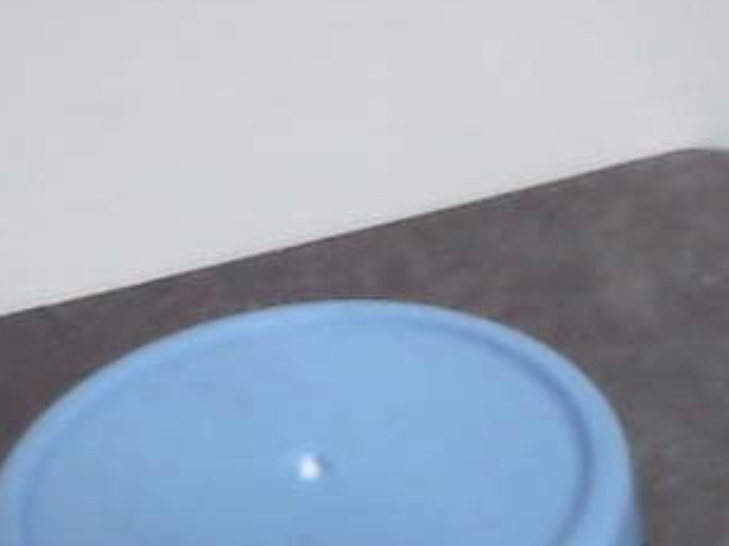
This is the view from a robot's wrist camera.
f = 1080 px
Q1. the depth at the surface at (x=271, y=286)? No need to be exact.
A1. Around 68 centimeters

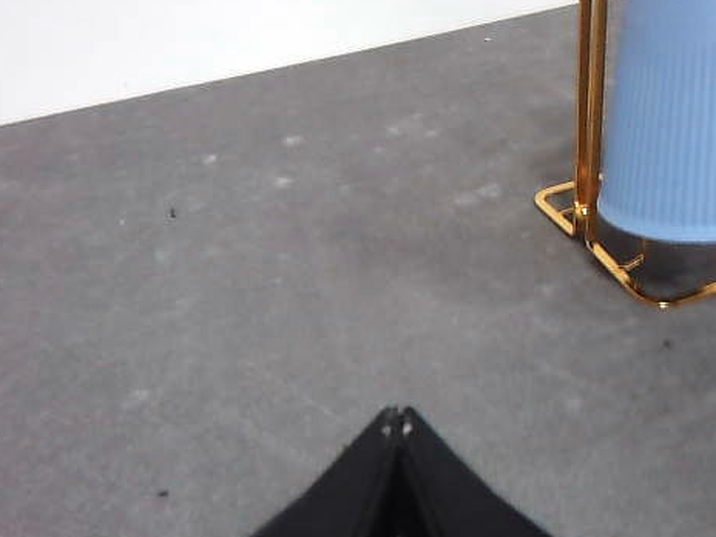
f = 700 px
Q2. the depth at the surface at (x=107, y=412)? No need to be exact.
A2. Around 32 centimeters

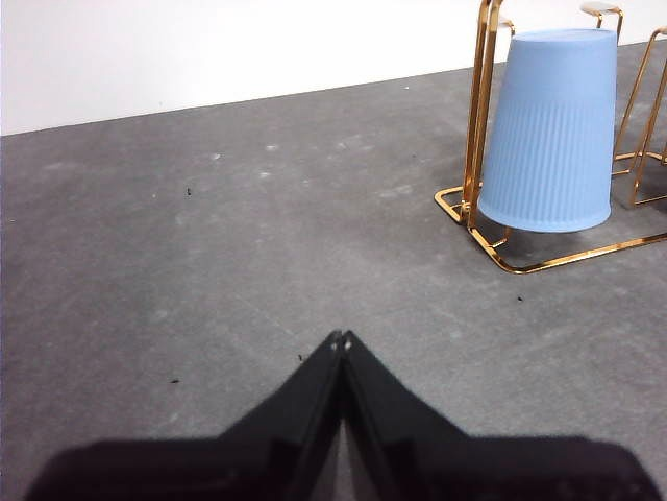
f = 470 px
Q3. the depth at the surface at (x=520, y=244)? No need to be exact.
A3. Around 36 centimeters

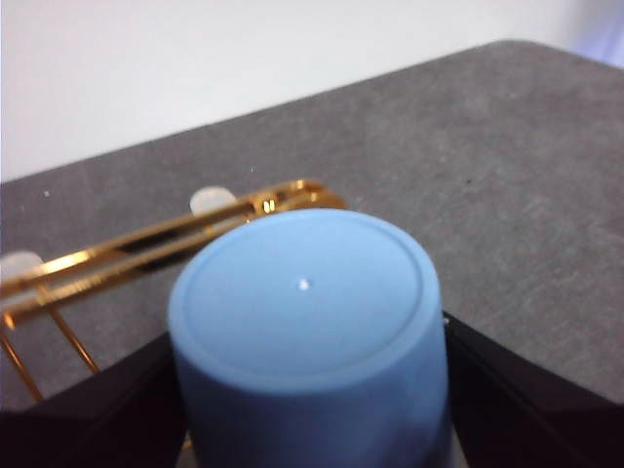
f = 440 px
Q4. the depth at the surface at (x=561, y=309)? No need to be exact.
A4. Around 33 centimeters

